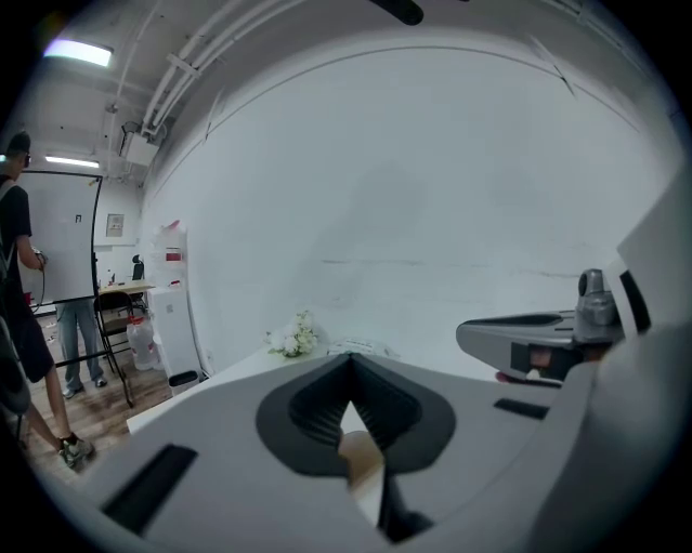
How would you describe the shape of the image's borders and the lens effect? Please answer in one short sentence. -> The image has dark, rounded corners and strong fisheye distortion.
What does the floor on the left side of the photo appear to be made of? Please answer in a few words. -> Wood or wood-look planks
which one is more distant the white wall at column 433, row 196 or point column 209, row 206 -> point column 209, row 206
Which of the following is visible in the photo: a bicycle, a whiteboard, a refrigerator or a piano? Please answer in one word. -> Whiteboard
